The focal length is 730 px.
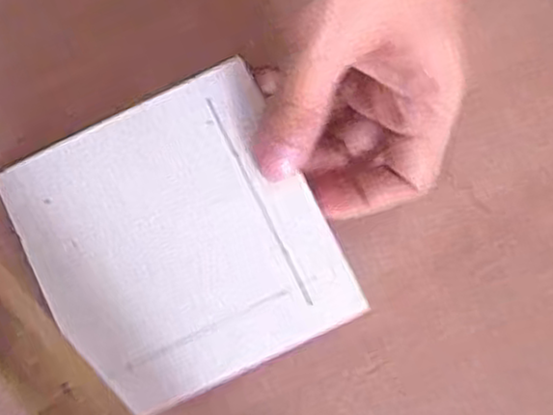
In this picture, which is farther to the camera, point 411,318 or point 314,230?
point 411,318

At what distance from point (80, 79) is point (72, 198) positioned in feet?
0.274

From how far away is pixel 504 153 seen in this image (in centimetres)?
35.0

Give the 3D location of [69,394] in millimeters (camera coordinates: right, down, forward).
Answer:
(-68, 61, 235)

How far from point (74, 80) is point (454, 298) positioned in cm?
20.0

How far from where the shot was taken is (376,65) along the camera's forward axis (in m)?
0.266

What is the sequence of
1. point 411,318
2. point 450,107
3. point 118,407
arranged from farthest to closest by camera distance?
point 411,318 → point 450,107 → point 118,407

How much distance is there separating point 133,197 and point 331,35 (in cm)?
9.9

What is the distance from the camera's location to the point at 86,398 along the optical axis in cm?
23.6

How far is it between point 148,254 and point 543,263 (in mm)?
175

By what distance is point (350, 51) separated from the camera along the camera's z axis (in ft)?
0.837

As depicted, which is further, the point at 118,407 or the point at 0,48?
the point at 0,48

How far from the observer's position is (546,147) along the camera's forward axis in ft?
1.160

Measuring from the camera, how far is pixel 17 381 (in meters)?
0.230

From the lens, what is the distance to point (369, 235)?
0.332 m

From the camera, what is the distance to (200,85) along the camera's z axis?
291 millimetres

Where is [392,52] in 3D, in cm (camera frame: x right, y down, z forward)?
(3.9, -5.3, 25.8)

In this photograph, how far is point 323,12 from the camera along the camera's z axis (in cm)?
25.0

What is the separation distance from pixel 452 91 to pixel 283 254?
0.281 ft

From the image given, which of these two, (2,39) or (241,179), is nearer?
(241,179)

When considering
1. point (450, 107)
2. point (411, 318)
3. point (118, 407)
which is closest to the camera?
point (118, 407)

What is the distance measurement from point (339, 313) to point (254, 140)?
74mm

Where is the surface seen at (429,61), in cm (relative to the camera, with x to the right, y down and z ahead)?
(5.2, -5.0, 26.1)
